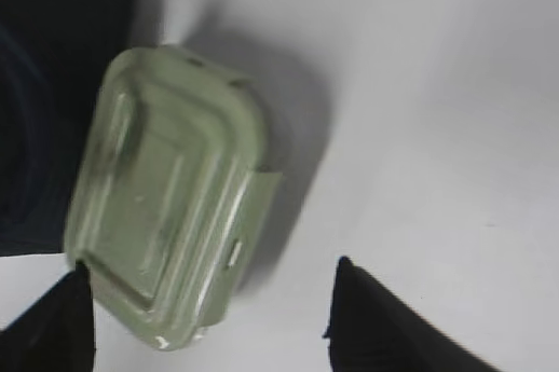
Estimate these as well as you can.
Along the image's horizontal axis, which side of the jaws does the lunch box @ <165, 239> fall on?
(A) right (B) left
B
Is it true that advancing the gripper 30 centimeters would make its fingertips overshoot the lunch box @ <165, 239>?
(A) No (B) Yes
B
